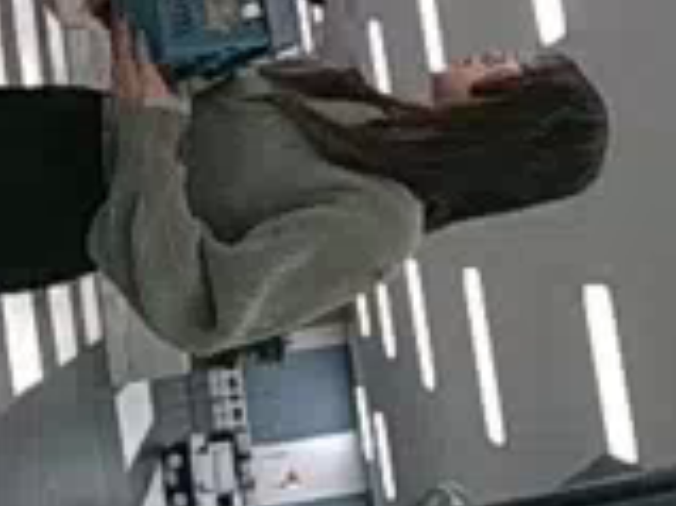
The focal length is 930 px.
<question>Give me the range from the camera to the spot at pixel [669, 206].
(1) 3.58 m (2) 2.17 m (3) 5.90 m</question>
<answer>1</answer>
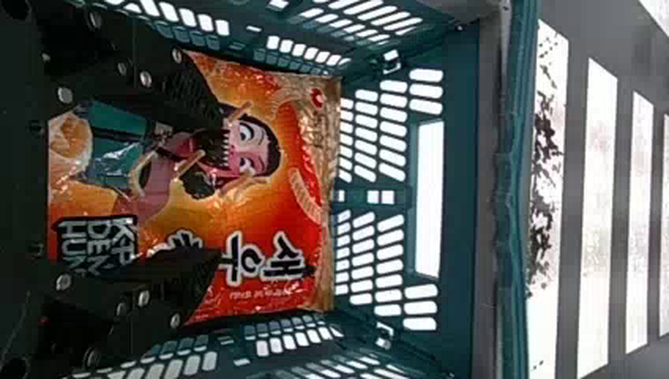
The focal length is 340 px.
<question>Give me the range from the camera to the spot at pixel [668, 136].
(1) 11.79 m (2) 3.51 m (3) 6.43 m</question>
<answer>2</answer>
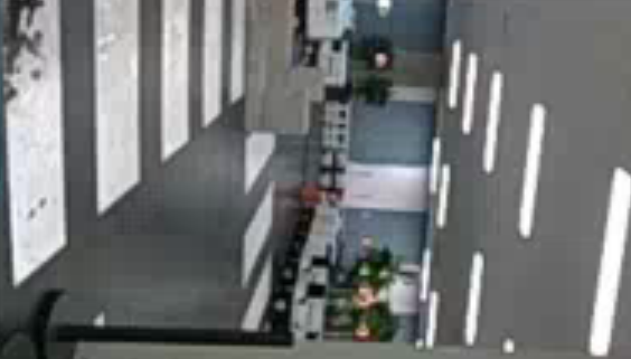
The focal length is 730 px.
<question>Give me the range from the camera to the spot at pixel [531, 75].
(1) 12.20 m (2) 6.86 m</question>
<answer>2</answer>
